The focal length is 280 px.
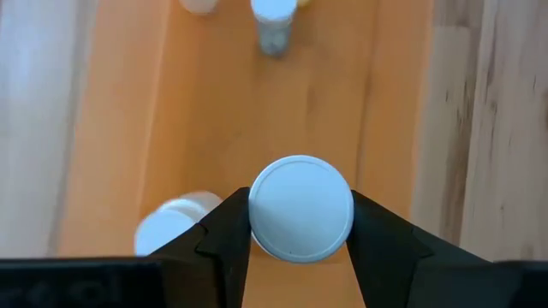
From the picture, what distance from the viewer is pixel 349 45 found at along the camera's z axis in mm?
222

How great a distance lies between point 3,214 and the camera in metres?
0.22

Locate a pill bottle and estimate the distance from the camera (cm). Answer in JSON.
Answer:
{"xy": [300, 206], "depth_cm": 9.3}

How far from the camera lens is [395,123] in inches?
8.66

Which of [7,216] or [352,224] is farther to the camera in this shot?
[7,216]

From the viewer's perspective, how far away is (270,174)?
0.10 m

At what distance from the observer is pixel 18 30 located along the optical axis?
22.3 cm

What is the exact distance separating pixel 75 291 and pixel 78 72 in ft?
0.80

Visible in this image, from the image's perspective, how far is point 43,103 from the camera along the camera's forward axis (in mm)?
221

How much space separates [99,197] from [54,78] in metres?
0.10

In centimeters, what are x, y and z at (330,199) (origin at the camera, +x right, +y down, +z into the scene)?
(1.8, 1.4, 9.3)

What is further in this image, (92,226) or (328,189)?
(92,226)

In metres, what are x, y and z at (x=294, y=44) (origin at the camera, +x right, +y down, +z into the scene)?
(0.014, -0.090, 0.221)

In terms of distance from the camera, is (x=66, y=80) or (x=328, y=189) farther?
(x=66, y=80)

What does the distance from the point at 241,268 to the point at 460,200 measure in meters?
0.21

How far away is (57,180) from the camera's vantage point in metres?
0.22

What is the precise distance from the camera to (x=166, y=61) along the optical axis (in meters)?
0.22
